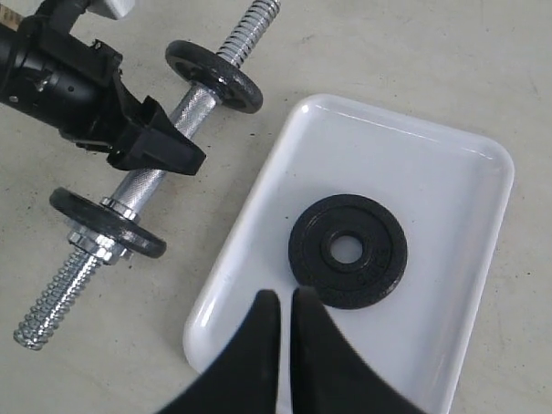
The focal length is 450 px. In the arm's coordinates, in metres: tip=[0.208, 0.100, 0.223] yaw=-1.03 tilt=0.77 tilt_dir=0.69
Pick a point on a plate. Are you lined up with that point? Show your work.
Plate: pixel (348, 251)
Where the gripper would land if lowered straight down: (324, 366)
Offset right in the picture: about 0.022 m
Offset up in the picture: about 0.088 m
Picture right, in the arm's axes = (cos(yaw), sin(yaw)) = (cos(-1.03), sin(-1.03)) = (0.515, -0.857)
Picture up, in the arm's axes = (-sin(yaw), cos(yaw)) = (0.857, 0.515)
Move = offset right * picture right + offset up * picture up = 0.022 * (0.515, -0.857) + 0.088 * (0.857, 0.515) = (0.087, 0.026) m
Goal = tip + move = (0.208, 0.100) + (0.087, 0.026) = (0.295, 0.126) m
Distance to move = sqrt(0.087^2 + 0.026^2) = 0.091 m
Lined up (within 0.02 m)? 0.091 >= 0.02, so no
